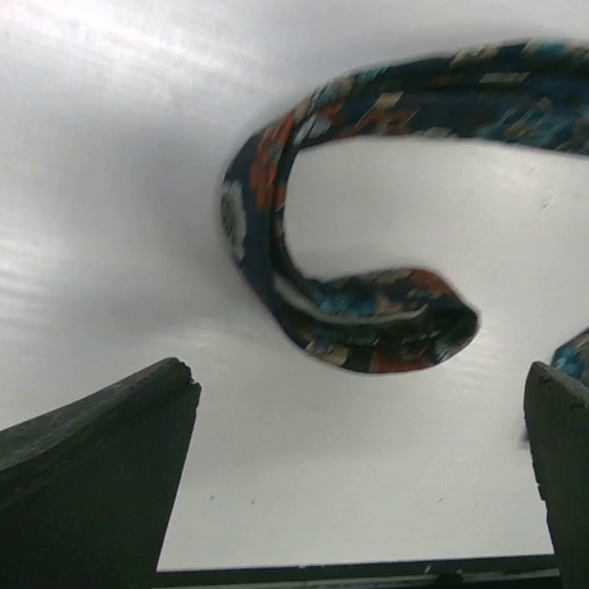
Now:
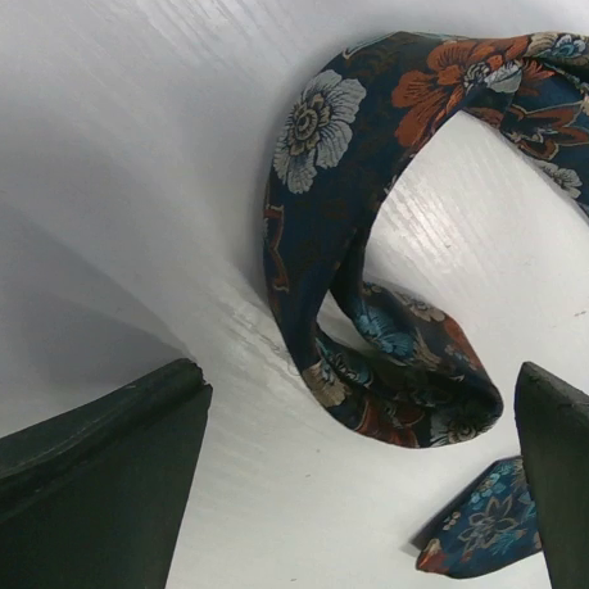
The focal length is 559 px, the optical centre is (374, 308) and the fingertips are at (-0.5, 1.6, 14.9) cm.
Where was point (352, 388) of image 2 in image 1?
[355, 349]
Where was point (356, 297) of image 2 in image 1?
[313, 295]
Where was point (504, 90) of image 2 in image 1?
[320, 133]
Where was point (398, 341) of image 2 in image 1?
[363, 307]
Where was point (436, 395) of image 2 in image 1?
[438, 325]
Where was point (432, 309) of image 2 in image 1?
[400, 271]
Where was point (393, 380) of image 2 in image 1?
[398, 330]
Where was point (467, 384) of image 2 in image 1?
[450, 306]
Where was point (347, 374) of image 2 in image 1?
[352, 340]
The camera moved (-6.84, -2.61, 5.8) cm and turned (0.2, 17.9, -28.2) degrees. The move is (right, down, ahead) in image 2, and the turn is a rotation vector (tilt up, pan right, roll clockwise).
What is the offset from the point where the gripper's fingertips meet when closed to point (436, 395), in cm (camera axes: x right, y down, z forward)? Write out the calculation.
In image 1: (438, 325)
Lens distortion: small
Corrected for the turn = (438, 325) rotated by (-0.2, -17.9, 28.2) degrees = (252, 313)
Parallax in x = 252 - 436 = -184 px
Pixels from centre = 252 - 374 = -122 px
Depth = (focal length * move right - pixels from centre * move ahead) / parallax = (559 * (-6.84) - (-122) * 5.8) / (-184) = (-3823.56 - (-707.6)) / (-184) = -3115.96 / (-184) = 16.9 cm
Right of the camera = (x - centre x) * depth / focal length = (436 - 374) * 16.9 / 559 = 1.9 cm
Down from the camera = (y - centre y) * depth / focal length = (395 - 308) * 16.9 / 559 = 2.6 cm
From the fingertips = (right, down, depth) - fingertips = (1.9, 2.6, 16.9) - (-0.5, 1.6, 14.9) = (2.4, 1.0, 2.0) cm
Between the fingers? no
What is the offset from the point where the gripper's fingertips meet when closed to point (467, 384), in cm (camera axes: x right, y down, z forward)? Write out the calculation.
In image 1: (450, 306)
Lens distortion: small
Corrected for the turn = (450, 306) rotated by (-0.2, -17.9, 28.2) degrees = (272, 302)
Parallax in x = 272 - 467 = -195 px
Pixels from centre = 272 - 374 = -102 px
Depth = (focal length * move right - pixels from centre * move ahead) / parallax = (559 * (-6.84) - (-102) * 5.8) / (-195) = (-3823.56 - (-591.6)) / (-195) = -3231.96 / (-195) = 16.6 cm
Right of the camera = (x - centre x) * depth / focal length = (467 - 374) * 16.6 / 559 = 2.8 cm
Down from the camera = (y - centre y) * depth / focal length = (384 - 308) * 16.6 / 559 = 2.3 cm
From the fingertips = (right, down, depth) - fingertips = (2.8, 2.3, 16.6) - (-0.5, 1.6, 14.9) = (3.3, 0.7, 1.7) cm
Between the fingers? maybe
